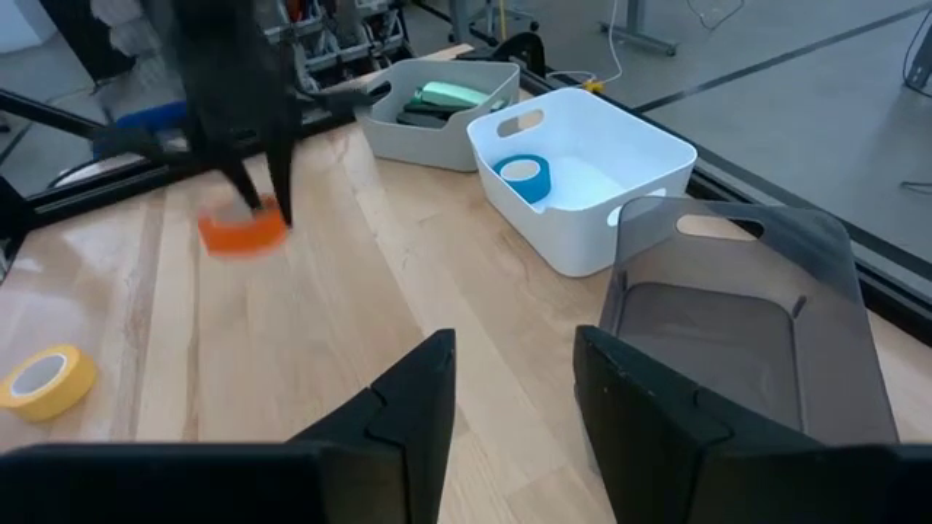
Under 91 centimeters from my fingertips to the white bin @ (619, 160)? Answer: Yes
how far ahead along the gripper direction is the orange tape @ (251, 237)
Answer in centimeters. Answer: 22.5 centimeters
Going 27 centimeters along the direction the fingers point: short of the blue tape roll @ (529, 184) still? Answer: Yes
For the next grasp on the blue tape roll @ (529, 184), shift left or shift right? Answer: Right
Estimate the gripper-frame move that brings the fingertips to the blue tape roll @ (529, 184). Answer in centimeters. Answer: 5.3 centimeters to the right, 3.8 centimeters down, 38.7 centimeters forward
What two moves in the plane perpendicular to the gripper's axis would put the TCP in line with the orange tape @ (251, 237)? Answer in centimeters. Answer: 16.5 centimeters to the left, 4.5 centimeters down
